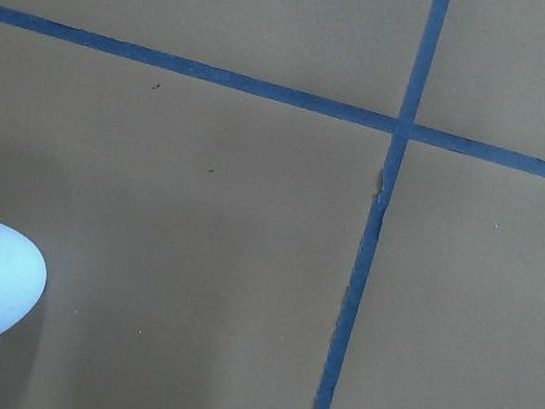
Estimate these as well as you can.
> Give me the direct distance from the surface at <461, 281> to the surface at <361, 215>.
7.4 cm
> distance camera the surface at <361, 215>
37.0 cm
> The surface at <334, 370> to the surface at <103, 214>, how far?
17.6 cm
